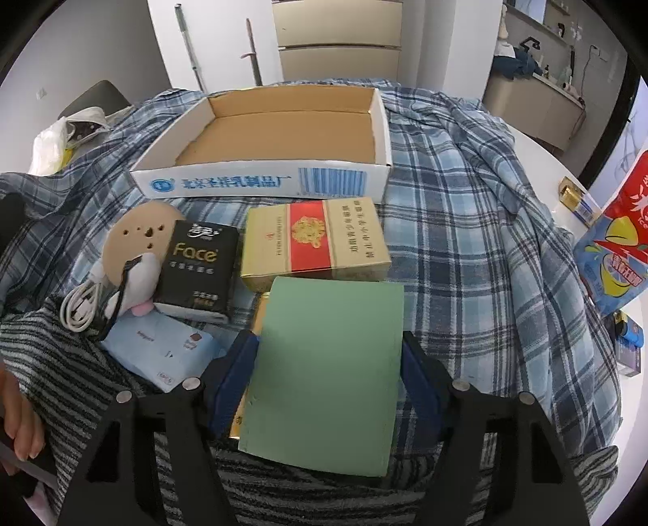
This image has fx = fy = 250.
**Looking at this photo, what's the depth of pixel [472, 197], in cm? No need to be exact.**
19

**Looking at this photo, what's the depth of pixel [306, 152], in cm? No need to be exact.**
23

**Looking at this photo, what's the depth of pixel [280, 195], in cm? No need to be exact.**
19

